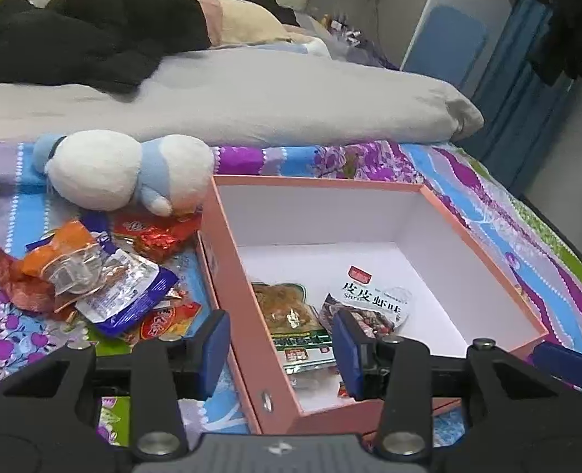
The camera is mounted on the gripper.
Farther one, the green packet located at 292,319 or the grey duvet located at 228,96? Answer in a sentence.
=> The farther one is the grey duvet.
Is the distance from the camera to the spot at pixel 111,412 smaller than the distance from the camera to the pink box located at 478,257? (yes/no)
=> yes
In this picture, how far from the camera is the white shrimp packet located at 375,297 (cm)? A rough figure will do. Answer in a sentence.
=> It's about 58 cm away.
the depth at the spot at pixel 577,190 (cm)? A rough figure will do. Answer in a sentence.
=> It's roughly 203 cm from the lens.
